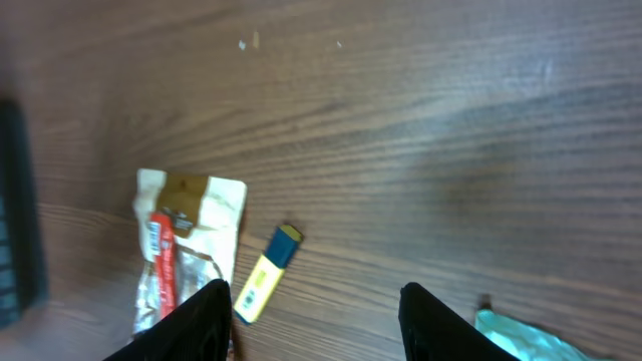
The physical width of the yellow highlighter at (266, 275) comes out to 2.6 centimetres.
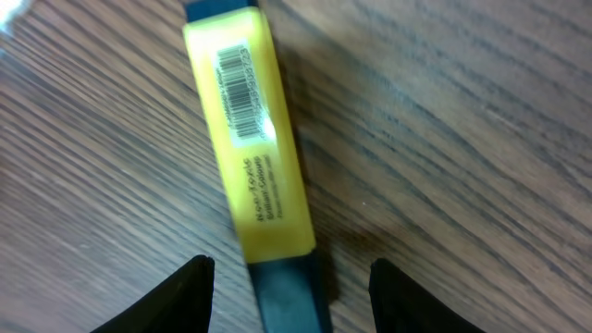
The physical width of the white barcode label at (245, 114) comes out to 1.1 centimetres.
